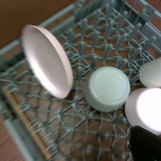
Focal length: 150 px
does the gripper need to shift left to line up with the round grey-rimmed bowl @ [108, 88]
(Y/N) N.
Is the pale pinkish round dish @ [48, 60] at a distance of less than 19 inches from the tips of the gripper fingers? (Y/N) Y.
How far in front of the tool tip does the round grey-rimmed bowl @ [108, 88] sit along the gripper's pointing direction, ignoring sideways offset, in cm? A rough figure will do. 23 centimeters.
